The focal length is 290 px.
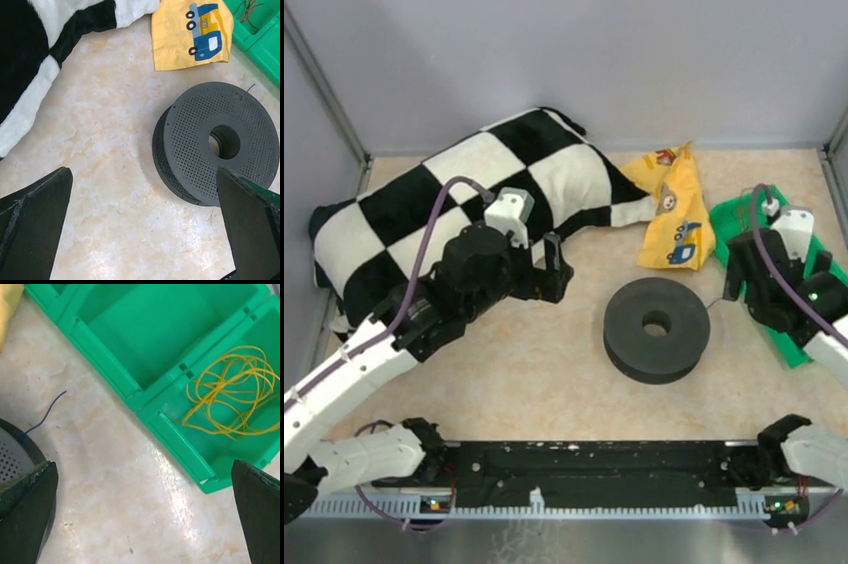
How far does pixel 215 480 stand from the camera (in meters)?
0.308

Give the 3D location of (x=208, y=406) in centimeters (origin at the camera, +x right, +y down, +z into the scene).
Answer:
(7.4, -1.9, 31.5)

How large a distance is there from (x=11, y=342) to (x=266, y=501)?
0.314m

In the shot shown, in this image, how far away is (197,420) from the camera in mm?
344

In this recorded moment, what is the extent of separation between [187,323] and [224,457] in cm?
16.8

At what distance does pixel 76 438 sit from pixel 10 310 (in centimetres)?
14.6

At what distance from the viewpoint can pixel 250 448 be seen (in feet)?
1.012

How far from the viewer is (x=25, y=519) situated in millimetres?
112

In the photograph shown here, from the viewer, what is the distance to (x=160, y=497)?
1.137 feet

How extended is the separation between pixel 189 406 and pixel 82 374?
0.425 feet

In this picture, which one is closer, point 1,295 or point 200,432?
point 1,295

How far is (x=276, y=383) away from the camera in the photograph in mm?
323

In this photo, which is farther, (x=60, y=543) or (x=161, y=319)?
(x=161, y=319)

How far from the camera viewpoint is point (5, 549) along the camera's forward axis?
9.6cm

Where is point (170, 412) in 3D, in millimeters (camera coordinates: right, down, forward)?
(36, -14, 344)

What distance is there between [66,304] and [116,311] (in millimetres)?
73

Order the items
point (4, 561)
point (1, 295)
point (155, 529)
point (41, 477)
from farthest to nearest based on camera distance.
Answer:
point (155, 529) → point (1, 295) → point (41, 477) → point (4, 561)

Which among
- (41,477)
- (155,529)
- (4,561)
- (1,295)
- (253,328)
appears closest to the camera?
(4,561)

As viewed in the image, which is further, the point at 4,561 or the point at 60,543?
the point at 60,543

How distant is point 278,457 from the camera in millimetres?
371

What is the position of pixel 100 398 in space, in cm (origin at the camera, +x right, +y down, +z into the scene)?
(-4.5, -2.9, 34.0)

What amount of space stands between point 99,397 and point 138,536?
168 mm

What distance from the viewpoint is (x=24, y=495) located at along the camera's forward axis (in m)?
0.110
